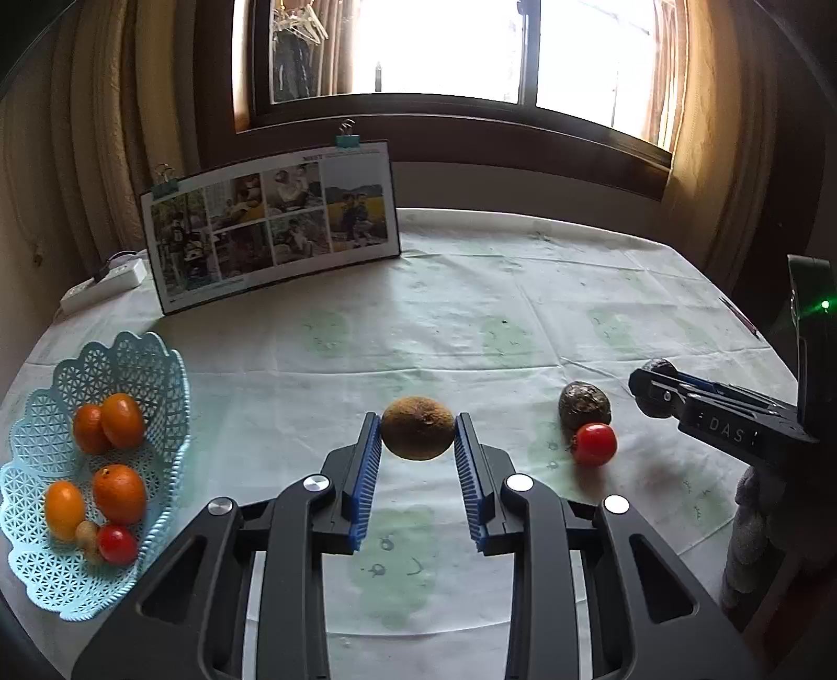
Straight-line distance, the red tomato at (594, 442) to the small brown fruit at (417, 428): 0.122 m.
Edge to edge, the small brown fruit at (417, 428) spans 0.026 m.
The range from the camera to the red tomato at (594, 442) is 0.163 m.
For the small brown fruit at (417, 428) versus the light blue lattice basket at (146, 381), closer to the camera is the small brown fruit.
